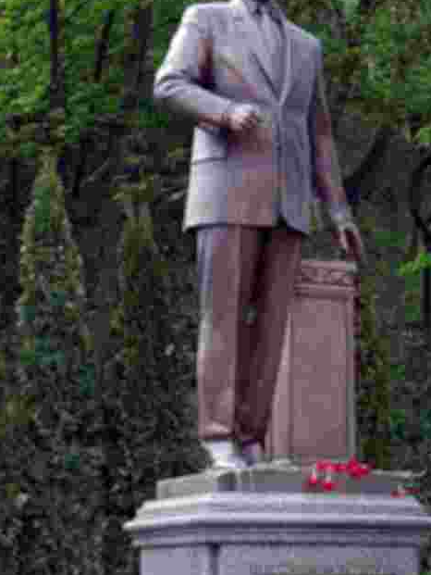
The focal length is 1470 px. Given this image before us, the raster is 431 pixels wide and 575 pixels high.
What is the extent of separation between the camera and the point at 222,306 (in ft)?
28.5

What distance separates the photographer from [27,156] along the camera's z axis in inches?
816

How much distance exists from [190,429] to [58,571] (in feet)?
7.11

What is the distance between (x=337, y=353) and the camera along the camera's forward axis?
890 cm

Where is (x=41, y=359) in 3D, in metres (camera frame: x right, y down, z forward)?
(-1.83, 0.76, 15.51)

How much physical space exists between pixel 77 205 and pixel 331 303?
14.9 meters

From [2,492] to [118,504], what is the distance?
4.78 ft

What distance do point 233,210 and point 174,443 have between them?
7.19m

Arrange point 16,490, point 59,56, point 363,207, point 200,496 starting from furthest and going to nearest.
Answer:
point 363,207 → point 59,56 → point 16,490 → point 200,496

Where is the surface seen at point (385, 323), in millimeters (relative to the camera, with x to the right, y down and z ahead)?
(2954, 625, 25514)

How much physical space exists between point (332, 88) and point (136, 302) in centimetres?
836

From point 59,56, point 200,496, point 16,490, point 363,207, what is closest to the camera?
point 200,496

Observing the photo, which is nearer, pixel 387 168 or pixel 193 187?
pixel 193 187

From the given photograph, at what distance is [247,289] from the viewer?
8.74 metres

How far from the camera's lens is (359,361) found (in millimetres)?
16675

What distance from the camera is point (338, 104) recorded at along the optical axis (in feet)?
76.9

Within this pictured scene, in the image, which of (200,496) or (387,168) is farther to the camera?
(387,168)

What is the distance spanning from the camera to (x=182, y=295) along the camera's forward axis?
21908mm

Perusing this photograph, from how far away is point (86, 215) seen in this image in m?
24.5

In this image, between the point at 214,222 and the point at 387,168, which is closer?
the point at 214,222

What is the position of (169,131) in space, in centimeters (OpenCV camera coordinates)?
(-75, -257, 2477)

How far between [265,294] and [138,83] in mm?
13767

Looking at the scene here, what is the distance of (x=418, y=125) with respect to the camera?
79.4ft
